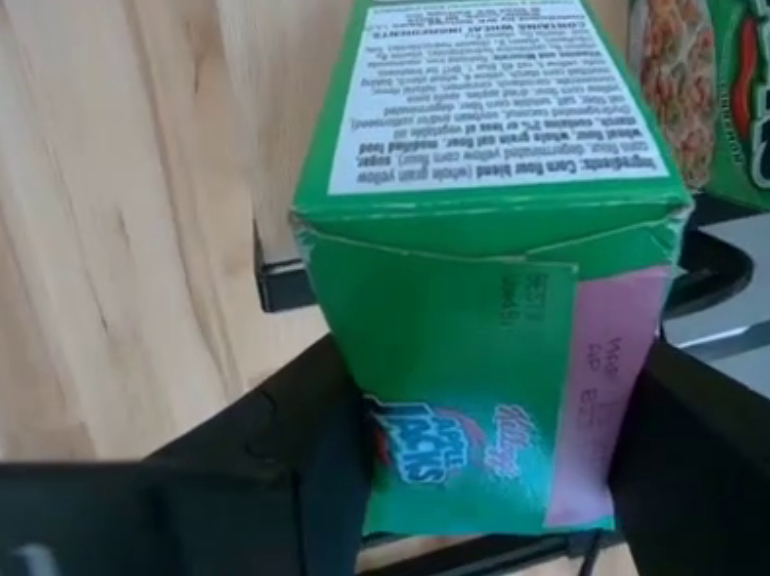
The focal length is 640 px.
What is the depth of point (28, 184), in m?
0.308
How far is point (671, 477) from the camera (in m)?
0.074
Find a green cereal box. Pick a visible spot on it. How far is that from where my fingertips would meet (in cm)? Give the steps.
Where the fingertips would meet: pixel (485, 338), depth ≈ 10.9 cm
Green cereal box: pixel (491, 207), depth ≈ 6.3 cm
Forward = object depth - fingertip depth = 6.3 - 10.9 = -4.6 cm
Right of the fingertips ≈ -0.4 cm
Down from the fingertips ≈ -2.1 cm
Total distance = √(forward² + right² + down²) = √((-4.6)² + (-0.4)² + (-2.1)²) = 5.1 cm
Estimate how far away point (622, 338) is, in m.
0.074
